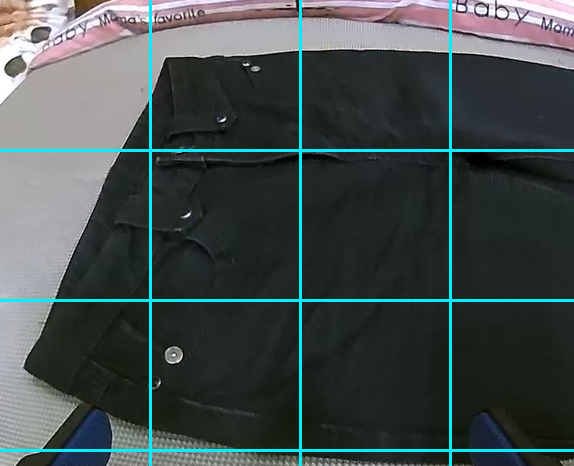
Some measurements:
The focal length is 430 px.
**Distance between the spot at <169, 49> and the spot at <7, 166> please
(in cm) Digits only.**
23.8

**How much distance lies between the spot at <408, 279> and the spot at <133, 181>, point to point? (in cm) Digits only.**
20.6

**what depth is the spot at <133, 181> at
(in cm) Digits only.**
30.6

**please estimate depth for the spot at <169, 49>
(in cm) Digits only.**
48.7

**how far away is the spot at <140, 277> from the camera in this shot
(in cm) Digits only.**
24.6

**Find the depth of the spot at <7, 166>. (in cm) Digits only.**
37.6

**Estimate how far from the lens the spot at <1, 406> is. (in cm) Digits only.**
20.6

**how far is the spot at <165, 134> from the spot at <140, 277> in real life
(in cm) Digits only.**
14.4

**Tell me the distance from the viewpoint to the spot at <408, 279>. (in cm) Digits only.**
23.8

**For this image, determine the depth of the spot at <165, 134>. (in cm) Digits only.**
34.1

